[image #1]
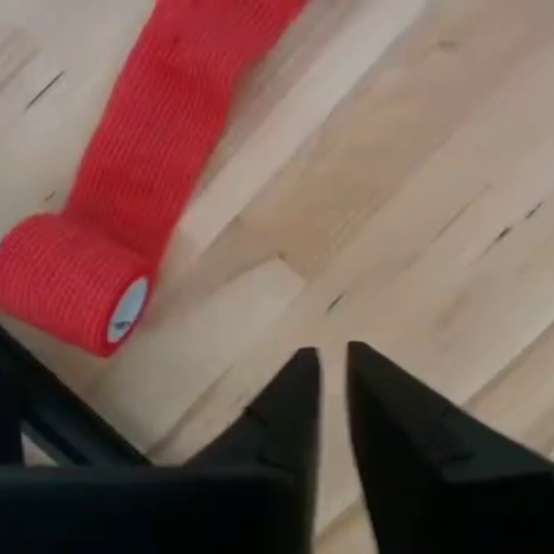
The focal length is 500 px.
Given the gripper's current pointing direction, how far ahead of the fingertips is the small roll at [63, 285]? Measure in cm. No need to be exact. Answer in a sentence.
The remaining forward travel before the fingers are even with the small roll at [63, 285] is 8 centimeters.
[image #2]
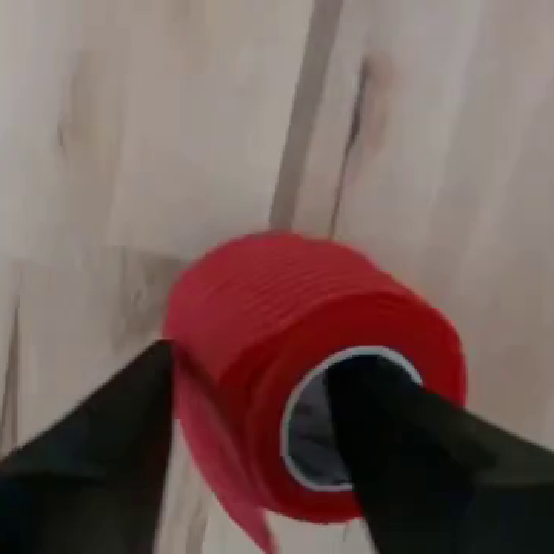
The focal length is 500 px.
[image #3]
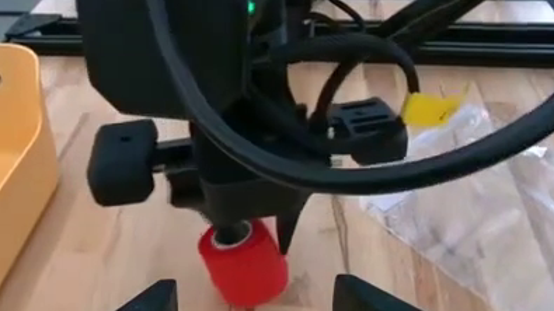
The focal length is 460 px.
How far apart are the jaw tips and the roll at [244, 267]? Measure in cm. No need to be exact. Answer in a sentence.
The straight-line distance between the gripper tips and the roll at [244, 267] is 20 centimeters.
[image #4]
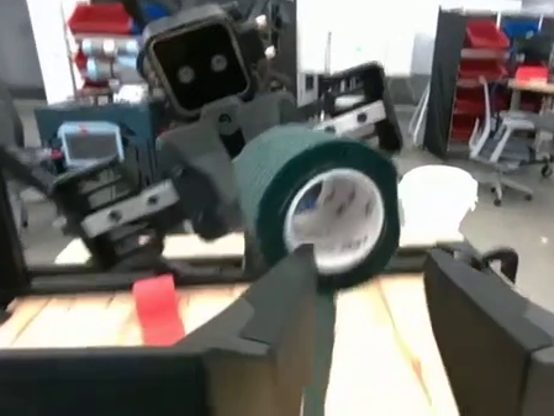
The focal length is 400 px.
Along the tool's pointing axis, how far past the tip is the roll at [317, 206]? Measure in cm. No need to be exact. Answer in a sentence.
The axial distance from the jaws to the roll at [317, 206] is 2 centimeters.
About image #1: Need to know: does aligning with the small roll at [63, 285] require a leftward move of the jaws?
yes
